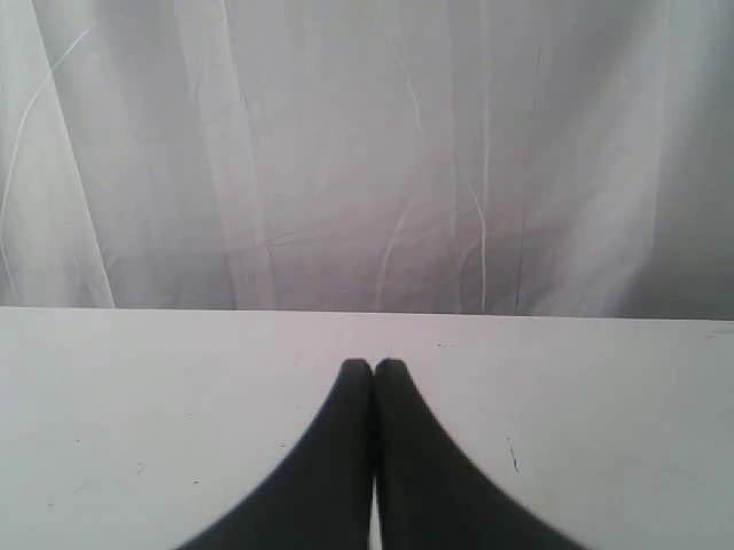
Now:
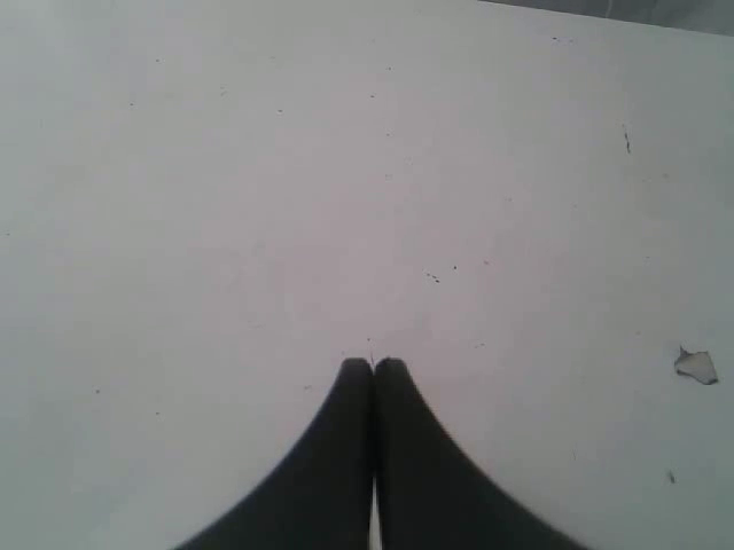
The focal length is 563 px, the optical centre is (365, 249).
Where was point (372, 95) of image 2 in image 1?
[285, 448]
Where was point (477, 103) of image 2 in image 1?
hidden
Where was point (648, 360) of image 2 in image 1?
out of view
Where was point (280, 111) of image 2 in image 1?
[198, 489]
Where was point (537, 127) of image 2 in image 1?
hidden
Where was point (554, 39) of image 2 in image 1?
[441, 347]
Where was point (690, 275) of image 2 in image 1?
out of view
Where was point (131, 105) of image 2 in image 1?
[50, 512]
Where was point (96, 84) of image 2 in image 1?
[17, 488]
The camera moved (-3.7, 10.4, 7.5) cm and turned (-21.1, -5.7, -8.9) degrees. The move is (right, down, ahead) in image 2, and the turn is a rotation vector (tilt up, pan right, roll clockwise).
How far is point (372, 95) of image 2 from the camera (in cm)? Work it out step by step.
Same point in image 1: (285, 448)
Lens distortion: small
With the camera's turn undone = (285, 448) rotated by (21.1, 5.7, 8.9) degrees = (332, 223)
Shift in y = 223 - 95 = 128 px
Pixels from centre = 223 - 249 = -26 px
Depth = (focal length × move down - pixels from centre × move ahead) / shift = (563 × 10.4 - (-26) × 7.5) / 128 = (5855.2 - (-195)) / 128 = 6050.2 / 128 = 47.3 cm
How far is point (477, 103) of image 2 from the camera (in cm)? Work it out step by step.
Same point in image 1: hidden, so can't triangulate
Depth by eye ≈ 48.1 cm
